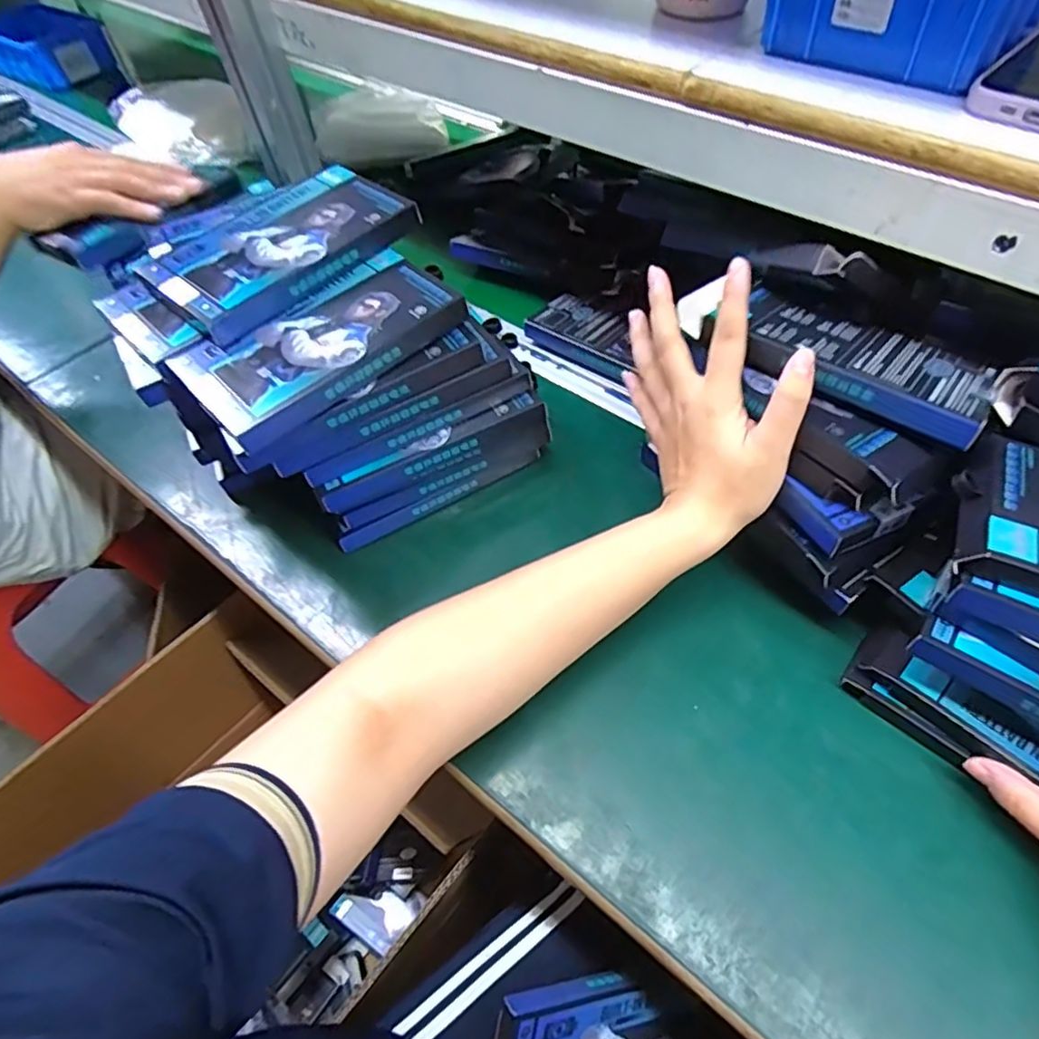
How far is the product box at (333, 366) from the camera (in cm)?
39.6
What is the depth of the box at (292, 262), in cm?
43.7
